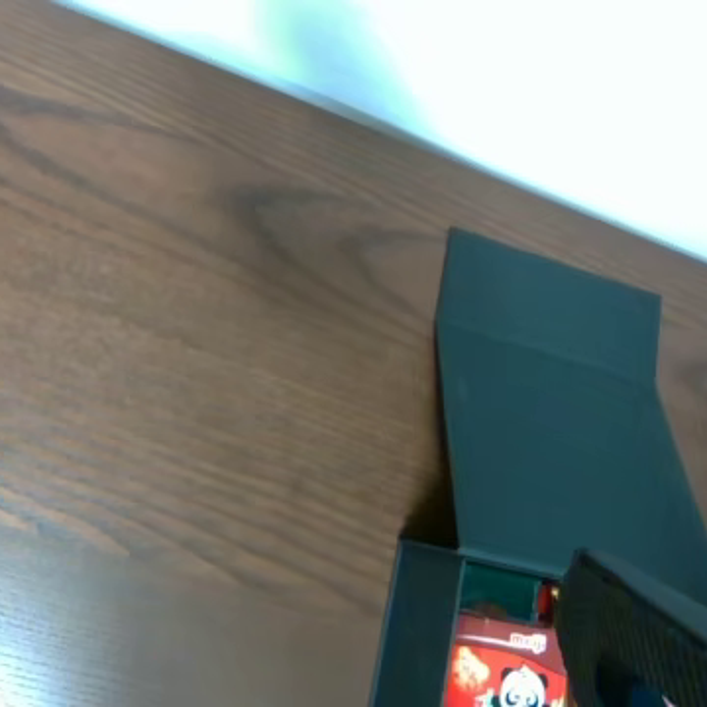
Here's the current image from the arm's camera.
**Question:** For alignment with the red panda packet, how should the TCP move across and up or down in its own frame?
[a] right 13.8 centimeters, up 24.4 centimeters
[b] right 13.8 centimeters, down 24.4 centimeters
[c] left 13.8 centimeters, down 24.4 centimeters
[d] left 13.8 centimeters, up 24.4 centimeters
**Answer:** b

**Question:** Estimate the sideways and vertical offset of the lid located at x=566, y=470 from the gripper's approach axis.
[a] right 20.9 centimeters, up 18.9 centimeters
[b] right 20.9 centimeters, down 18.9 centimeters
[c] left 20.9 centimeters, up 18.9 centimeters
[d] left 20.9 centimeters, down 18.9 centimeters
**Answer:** b

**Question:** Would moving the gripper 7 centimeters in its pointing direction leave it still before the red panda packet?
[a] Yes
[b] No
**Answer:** a

